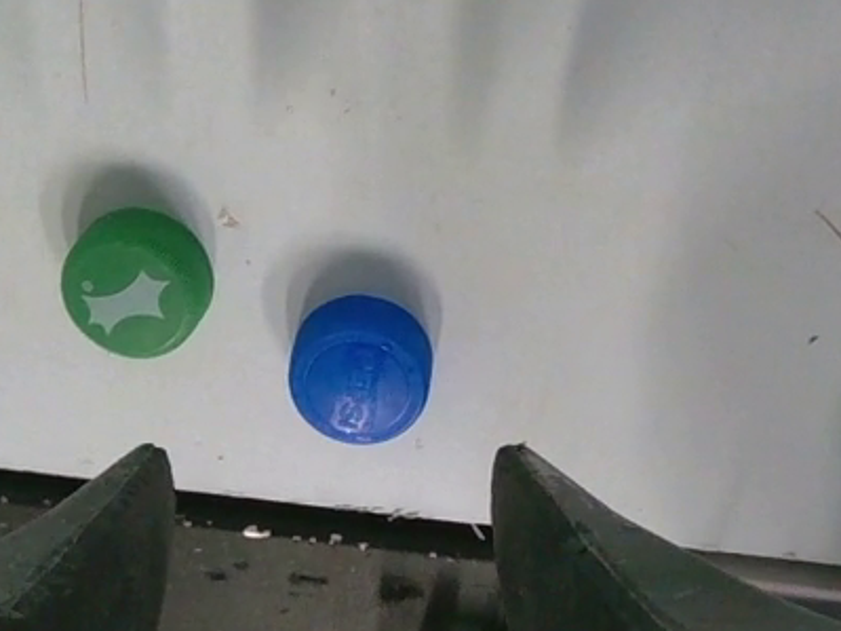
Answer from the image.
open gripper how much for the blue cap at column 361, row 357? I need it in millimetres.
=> 28
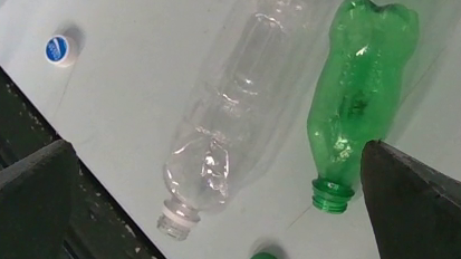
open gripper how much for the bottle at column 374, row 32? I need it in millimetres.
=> 58
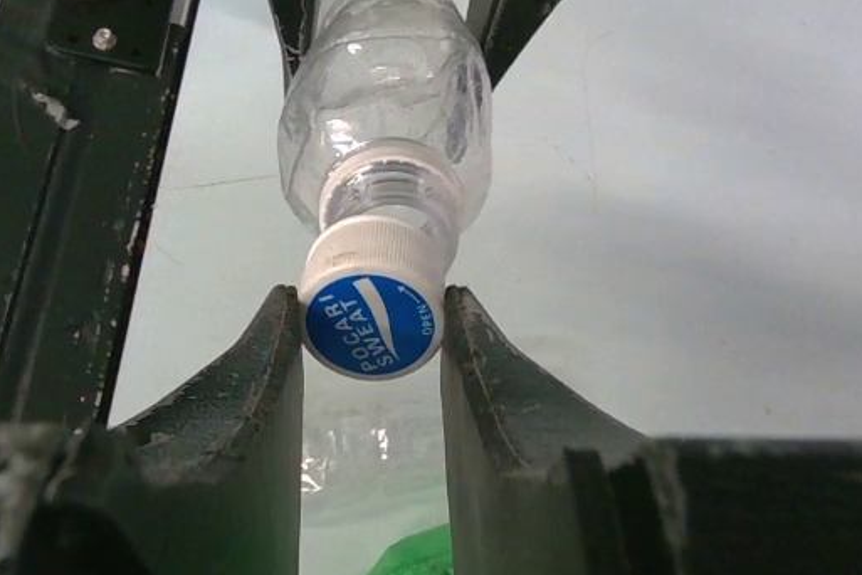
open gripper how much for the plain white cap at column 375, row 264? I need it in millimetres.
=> 26
